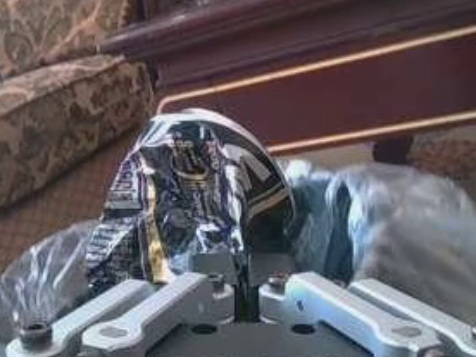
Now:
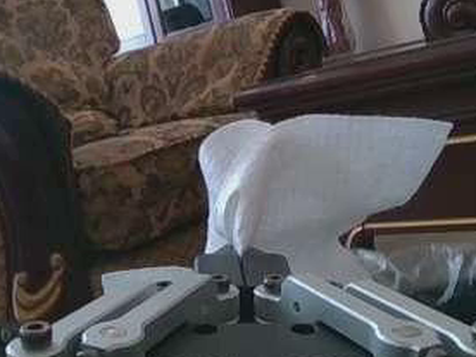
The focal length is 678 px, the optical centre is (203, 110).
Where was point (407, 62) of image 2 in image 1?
out of view
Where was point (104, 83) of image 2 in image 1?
out of view
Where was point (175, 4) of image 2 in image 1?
out of view
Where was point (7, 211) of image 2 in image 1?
out of view
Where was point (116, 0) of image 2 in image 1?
out of view
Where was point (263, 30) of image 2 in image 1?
out of view
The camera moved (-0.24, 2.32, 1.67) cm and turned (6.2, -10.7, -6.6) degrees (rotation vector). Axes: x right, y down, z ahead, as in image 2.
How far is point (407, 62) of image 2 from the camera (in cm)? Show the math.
Same point in image 1: out of view, so can't triangulate
Depth ≈ 71.1 cm
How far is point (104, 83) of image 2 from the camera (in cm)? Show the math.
Same point in image 1: out of view, so can't triangulate
Depth ≈ 191.8 cm
